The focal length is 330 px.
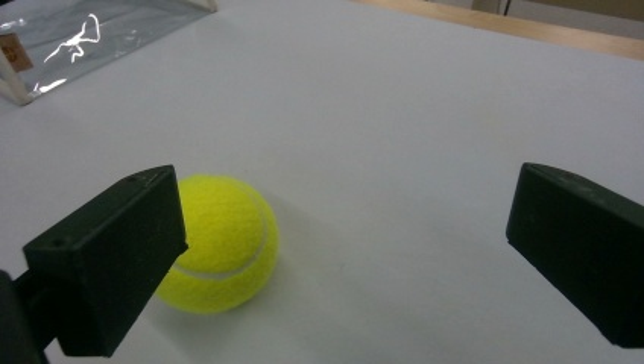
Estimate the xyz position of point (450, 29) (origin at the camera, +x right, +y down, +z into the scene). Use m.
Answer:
(0.148, -0.175, 0.376)

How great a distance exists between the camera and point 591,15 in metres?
0.696

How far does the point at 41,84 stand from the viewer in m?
0.334

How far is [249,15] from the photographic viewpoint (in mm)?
426

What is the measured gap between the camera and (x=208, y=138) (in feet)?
0.884

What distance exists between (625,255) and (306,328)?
0.138m

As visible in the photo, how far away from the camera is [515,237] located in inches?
3.40

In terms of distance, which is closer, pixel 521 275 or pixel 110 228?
pixel 110 228

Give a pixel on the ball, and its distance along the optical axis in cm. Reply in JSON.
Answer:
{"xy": [224, 243], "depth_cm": 13.8}

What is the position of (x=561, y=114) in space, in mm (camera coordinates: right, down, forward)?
(195, -55, 267)

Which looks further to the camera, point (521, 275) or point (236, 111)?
point (236, 111)

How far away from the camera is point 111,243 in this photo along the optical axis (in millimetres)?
62

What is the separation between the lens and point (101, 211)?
2.56 inches

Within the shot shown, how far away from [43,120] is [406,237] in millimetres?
329

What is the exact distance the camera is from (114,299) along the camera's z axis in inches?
2.46

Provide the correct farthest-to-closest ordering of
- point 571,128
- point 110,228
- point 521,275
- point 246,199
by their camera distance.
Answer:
point 571,128, point 521,275, point 246,199, point 110,228

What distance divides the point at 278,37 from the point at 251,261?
31.3 cm

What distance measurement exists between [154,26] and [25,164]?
0.801ft
